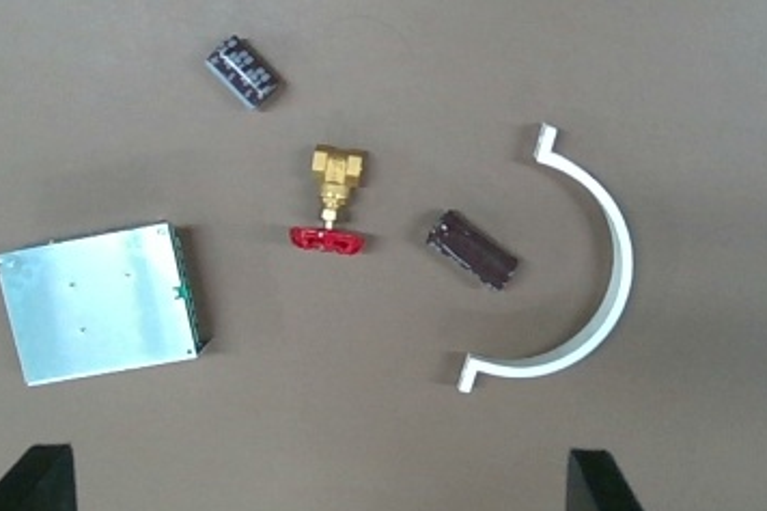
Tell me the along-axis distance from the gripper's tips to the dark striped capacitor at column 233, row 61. about 0.421 metres
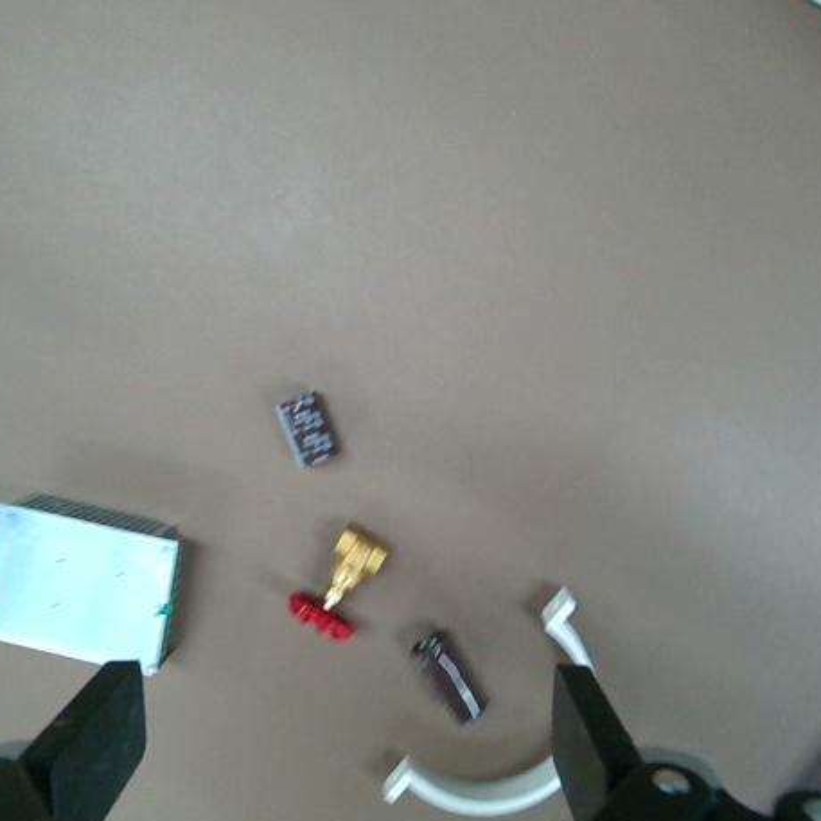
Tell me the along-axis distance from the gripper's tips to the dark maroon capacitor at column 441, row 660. about 0.315 metres
